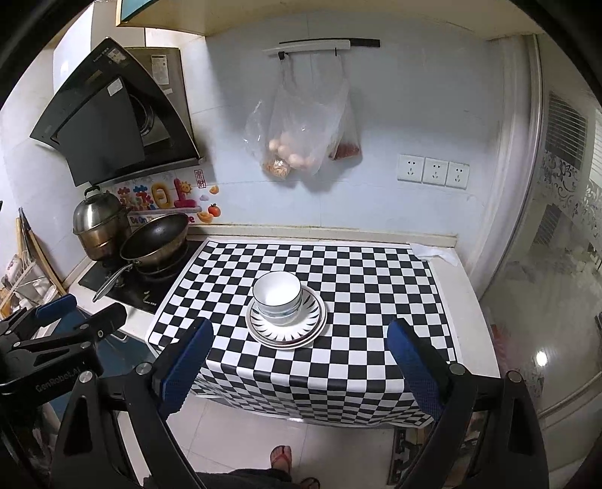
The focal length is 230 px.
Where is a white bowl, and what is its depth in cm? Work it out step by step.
Position in the image: (277, 291)
Opposite edges: (253, 296), (301, 290)
Span in the image = √((301 - 253)² + (296 - 290)²) = 48 px
Physical span ≈ 10.4 cm
Distance = focal length · physical span / span in the image = 230 · 10.4 / 48 = 49.8 cm
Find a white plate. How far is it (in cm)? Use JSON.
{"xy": [306, 328], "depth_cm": 52.2}
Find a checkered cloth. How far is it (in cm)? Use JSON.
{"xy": [348, 379], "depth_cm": 43.4}
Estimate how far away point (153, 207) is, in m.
0.92
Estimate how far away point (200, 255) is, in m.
0.82
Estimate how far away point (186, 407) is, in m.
0.99
